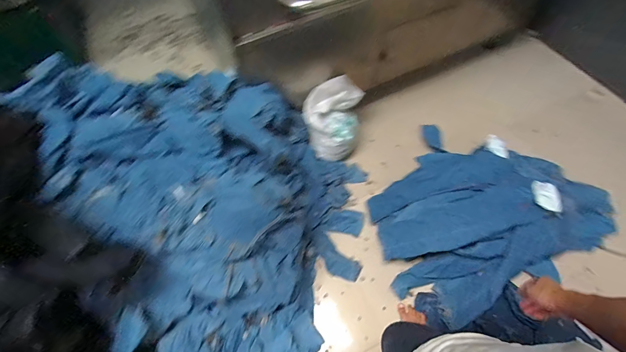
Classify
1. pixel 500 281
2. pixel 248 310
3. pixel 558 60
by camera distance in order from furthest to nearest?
pixel 558 60 → pixel 500 281 → pixel 248 310

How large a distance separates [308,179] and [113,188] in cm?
84.0

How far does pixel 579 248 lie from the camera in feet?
4.77

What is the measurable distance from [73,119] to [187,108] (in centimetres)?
35.9

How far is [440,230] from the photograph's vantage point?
4.319ft

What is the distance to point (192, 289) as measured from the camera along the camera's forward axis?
1077 mm

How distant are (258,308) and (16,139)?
96.4 cm

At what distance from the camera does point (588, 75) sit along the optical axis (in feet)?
5.83

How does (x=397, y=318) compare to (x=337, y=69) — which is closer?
(x=397, y=318)

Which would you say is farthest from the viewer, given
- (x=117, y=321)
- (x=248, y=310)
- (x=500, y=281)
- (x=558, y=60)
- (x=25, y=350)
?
(x=558, y=60)

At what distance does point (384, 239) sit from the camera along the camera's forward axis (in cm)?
143.8

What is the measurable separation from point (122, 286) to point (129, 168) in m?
0.38

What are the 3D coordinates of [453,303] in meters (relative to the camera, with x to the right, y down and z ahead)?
(0.595, 0.540, 1.317)

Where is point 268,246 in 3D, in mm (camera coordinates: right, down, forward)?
(-163, 260, 1147)

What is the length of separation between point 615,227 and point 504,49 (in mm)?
1010

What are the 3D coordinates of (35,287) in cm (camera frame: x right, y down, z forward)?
(-78.2, 31.6, 87.6)

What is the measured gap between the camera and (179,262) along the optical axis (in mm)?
1027

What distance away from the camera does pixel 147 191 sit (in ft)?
3.09

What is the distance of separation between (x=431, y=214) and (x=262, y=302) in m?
0.79

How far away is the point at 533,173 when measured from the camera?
137.5cm

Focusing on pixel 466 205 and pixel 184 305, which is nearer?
pixel 184 305

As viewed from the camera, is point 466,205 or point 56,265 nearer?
point 56,265

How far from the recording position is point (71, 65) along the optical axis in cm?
106.7
